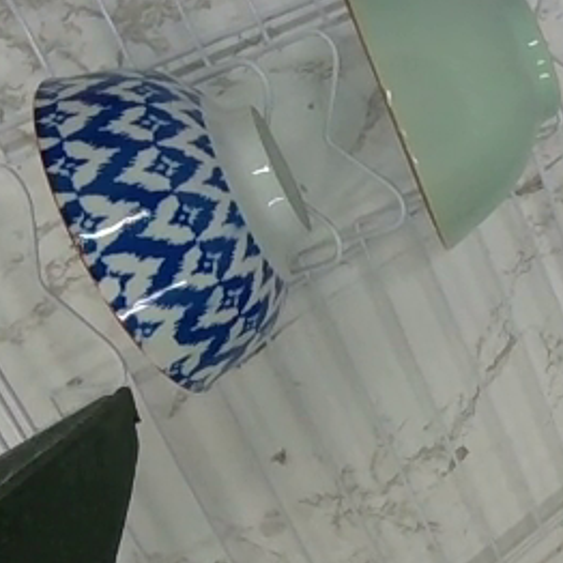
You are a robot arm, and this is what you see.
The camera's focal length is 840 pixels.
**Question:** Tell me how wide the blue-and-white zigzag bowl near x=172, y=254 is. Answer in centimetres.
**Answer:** 4.7 centimetres or so.

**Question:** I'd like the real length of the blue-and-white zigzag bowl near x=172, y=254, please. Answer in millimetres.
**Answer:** Around 103 millimetres long.

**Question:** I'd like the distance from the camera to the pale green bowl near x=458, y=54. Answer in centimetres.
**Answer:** 29.5 centimetres.

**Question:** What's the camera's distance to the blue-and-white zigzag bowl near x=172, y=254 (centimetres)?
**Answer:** I'd say 24.2 centimetres.

